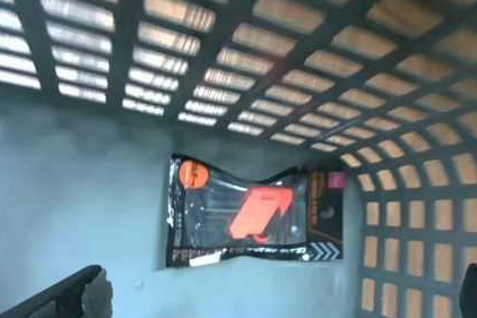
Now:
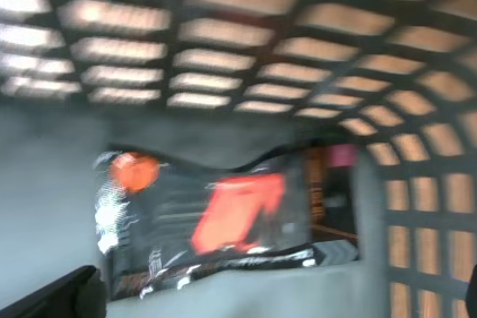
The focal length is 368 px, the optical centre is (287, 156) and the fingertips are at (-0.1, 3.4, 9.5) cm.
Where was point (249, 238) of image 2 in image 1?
[265, 233]
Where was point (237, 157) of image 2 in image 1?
[261, 173]
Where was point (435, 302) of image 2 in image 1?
[394, 292]
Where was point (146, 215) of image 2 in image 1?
[197, 207]
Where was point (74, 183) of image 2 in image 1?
[148, 178]
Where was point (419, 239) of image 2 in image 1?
[386, 246]
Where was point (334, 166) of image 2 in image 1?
[329, 187]
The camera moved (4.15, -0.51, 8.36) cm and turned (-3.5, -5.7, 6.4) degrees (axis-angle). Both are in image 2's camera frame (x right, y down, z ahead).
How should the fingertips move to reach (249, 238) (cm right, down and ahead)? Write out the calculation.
Same point in image 1: (265, 233)
Lens distortion: small
Without the rotation = (265, 233) rotated by (3.5, 5.7, -6.4) degrees = (309, 210)
Disparity in x = 309 − 249 = 60 px
Pixels from centre = 309 − 287 = 22 px
Depth = (focal length × move right − pixels from centre × move ahead) ÷ disparity = (368 × 4.15 − 22 × 8.36) ÷ 60 = (1527.2 − 183.92) ÷ 60 = 1343.28 ÷ 60 = 22.4 cm
Right of the camera = (x − centre x) × depth ÷ focal length = (249 − 287) × 22.4 ÷ 368 = -2.3 cm
Down from the camera = (y − centre y) × depth ÷ focal length = (238 − 156) × 22.4 ÷ 368 = 5.0 cm
Offset = (right, down, depth) − fingertips = (-2.3, 5.0, 22.4) − (-0.1, 3.4, 9.5) = (-2.2, 1.6, 12.9) cm
If I closed now, would that point be between the fingertips? no
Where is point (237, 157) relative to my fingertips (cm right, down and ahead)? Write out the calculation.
Same point in image 1: (261, 173)
Lens distortion: small
Without the rotation = (261, 173) rotated by (3.5, 5.7, -6.4) degrees = (298, 151)
Disparity in x = 298 − 237 = 61 px
Pixels from centre = 298 − 287 = 11 px
Depth = (focal length × move right − pixels from centre × move ahead) ÷ disparity = (368 × 4.15 − 11 × 8.36) ÷ 61 = (1527.2 − 91.96) ÷ 61 = 1435.24 ÷ 61 = 23.5 cm
Right of the camera = (x − centre x) × depth ÷ focal length = (237 − 287) × 23.5 ÷ 368 = -3.2 cm
Down from the camera = (y − centre y) × depth ÷ focal length = (157 − 156) × 23.5 ÷ 368 = 0.1 cm
Offset = (right, down, depth) − fingertips = (-3.2, 0.1, 23.5) − (-0.1, 3.4, 9.5) = (-3.1, -3.3, 14.0) cm
If I closed now, would that point be between the fingertips? no
